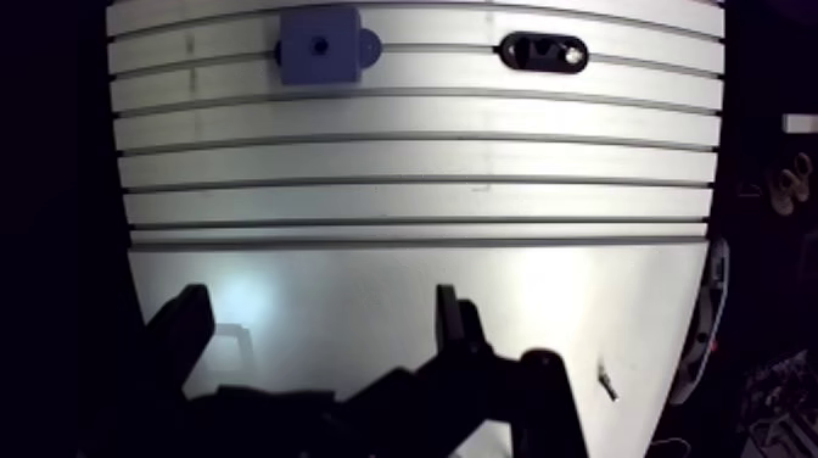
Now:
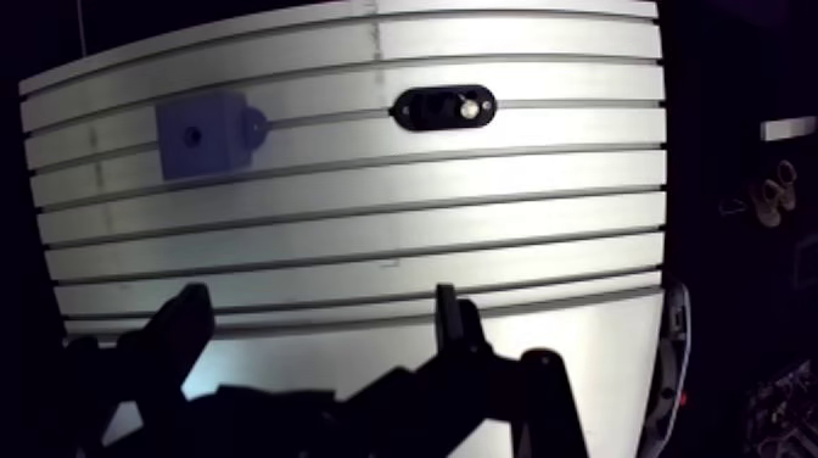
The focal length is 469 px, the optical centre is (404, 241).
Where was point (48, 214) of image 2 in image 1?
[127, 120]
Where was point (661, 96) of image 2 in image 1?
[721, 70]
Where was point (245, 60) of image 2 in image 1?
out of view
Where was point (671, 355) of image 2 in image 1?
[708, 302]
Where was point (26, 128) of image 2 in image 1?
[110, 32]
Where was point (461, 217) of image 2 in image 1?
[548, 152]
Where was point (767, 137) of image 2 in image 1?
[788, 128]
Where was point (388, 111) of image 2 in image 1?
[494, 48]
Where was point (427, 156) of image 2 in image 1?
[525, 93]
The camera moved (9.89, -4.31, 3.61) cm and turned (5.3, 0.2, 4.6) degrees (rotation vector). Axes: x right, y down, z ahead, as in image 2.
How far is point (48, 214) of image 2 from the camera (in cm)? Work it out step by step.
Match in image 1: (127, 120)
Lens distortion: too large to triangulate
Depth by eye ~ 47.2 cm
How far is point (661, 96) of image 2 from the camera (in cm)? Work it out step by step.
Match in image 1: (721, 70)
Lens distortion: too large to triangulate
Depth by eye ~ 46.5 cm
